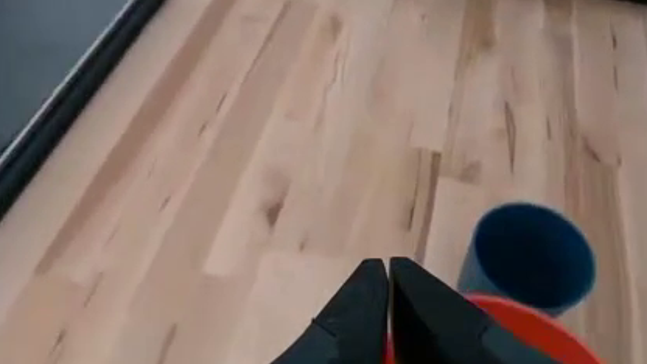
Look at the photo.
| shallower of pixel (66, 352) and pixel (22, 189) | pixel (66, 352) |
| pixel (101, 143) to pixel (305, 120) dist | 0.20 m |
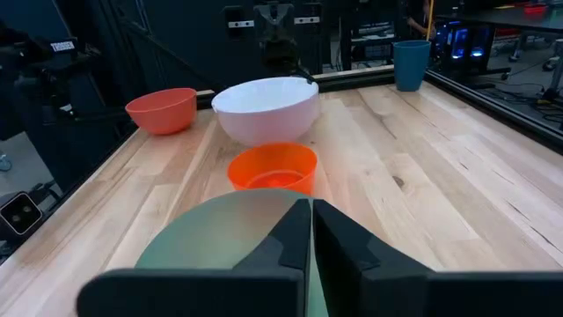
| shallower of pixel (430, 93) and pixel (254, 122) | pixel (254, 122) |
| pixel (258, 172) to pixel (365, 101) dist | 0.35 m |
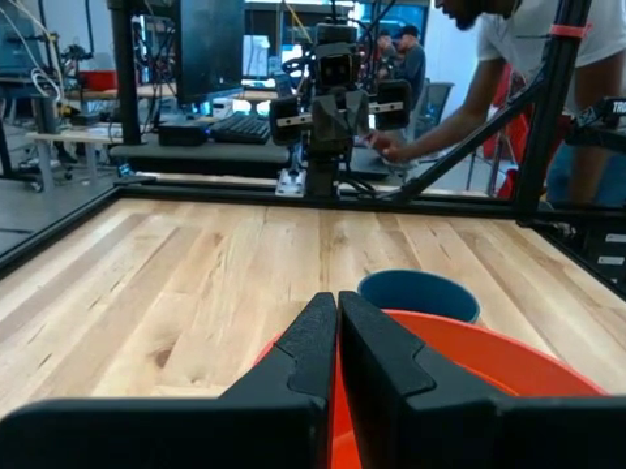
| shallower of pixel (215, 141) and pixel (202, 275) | pixel (202, 275) |
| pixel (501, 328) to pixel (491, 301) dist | 0.06 m |
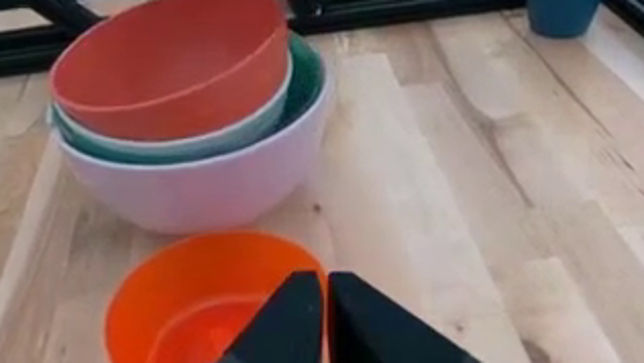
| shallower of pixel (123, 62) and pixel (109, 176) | pixel (109, 176) |
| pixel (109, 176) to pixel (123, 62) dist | 0.10 m |
